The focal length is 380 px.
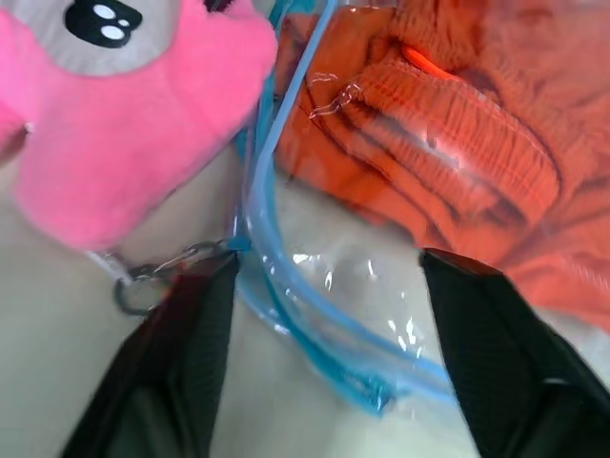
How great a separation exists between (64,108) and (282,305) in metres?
0.08

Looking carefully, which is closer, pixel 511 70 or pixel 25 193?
pixel 25 193

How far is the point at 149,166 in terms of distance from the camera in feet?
0.32

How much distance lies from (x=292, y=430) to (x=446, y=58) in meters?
0.15

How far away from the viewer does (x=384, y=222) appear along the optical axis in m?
0.14

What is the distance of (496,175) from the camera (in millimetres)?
141

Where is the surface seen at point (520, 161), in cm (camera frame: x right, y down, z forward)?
(8.3, -2.5, 14.2)

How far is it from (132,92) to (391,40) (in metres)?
0.10

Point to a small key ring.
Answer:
(144, 280)

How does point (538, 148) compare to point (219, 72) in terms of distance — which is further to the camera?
point (538, 148)

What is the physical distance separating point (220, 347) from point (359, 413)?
2.33 inches

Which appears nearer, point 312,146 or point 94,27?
point 94,27

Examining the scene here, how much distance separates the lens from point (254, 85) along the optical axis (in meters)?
0.12

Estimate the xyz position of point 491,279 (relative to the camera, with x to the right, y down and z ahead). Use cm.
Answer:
(3.8, 1.0, 7.5)

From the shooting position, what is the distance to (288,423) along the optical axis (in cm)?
11.2

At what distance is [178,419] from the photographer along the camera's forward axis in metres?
0.06

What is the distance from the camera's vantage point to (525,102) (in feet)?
0.50

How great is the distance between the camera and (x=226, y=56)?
10.9 cm
